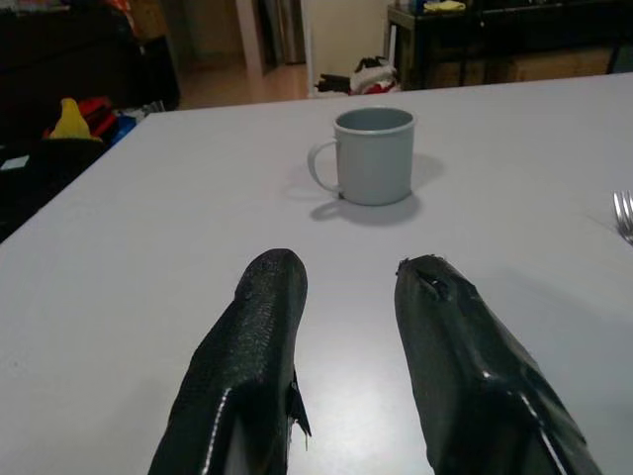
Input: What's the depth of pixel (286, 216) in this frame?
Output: 394 millimeters
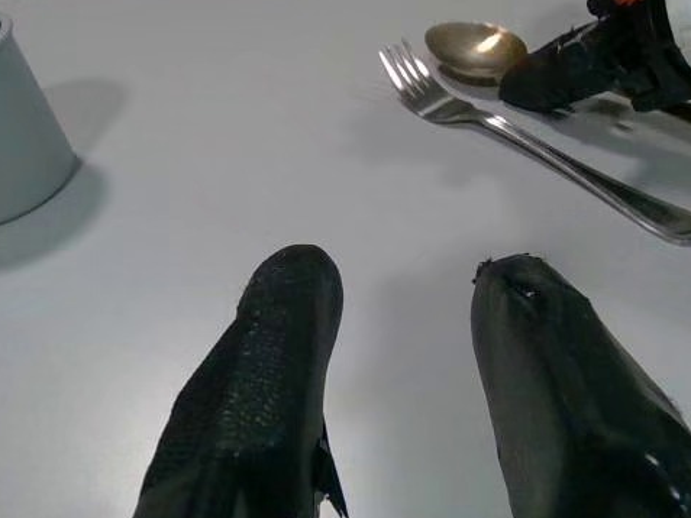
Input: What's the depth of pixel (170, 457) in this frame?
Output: 62 millimeters
